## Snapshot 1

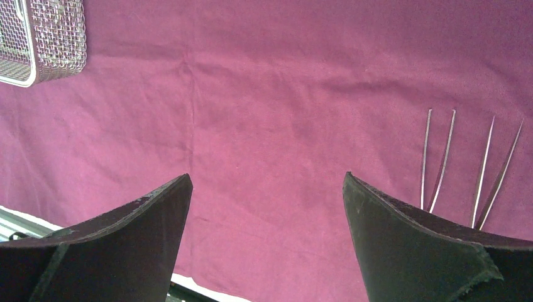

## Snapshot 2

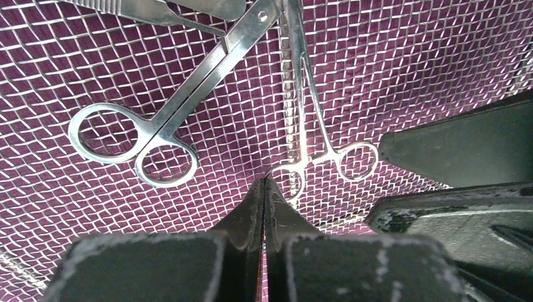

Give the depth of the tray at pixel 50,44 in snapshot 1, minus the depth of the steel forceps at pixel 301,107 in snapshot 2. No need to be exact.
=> 149 millimetres
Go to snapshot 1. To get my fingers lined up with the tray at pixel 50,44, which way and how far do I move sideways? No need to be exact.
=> Left: 227 millimetres
